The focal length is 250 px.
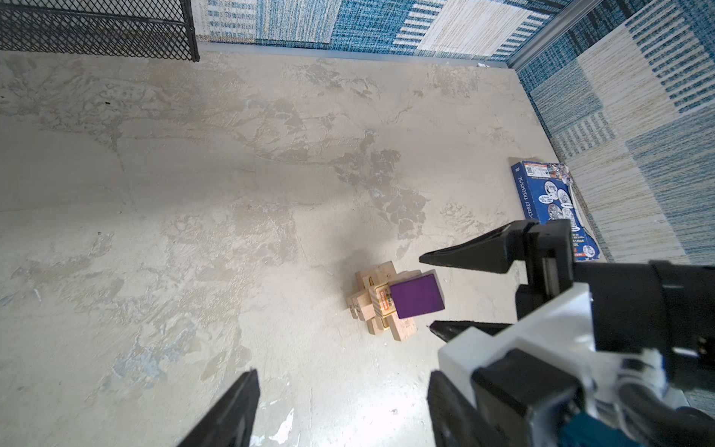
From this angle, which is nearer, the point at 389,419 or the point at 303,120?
the point at 389,419

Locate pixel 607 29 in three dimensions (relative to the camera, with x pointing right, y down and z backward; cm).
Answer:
(54.1, -39.4, -56.8)

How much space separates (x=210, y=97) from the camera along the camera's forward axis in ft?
1.066

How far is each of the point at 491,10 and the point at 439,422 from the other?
69.6 centimetres

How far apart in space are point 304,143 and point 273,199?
9.5 centimetres

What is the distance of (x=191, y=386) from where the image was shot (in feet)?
0.802

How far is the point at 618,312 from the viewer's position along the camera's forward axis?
0.144 m

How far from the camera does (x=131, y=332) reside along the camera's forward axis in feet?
0.770

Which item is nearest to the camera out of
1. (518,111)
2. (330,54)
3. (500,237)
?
(500,237)

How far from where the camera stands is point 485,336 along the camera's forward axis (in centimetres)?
12.5

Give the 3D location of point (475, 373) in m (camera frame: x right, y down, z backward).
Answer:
(0.047, 0.056, -0.106)

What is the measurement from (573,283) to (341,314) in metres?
0.236

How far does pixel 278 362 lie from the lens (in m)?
0.281

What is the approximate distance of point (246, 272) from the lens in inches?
11.41

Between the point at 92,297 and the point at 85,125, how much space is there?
176mm

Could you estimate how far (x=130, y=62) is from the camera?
0.963 ft

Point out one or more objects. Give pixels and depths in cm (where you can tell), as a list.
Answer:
- booklet [545,196]: 53.2 cm
- bench [94,36]
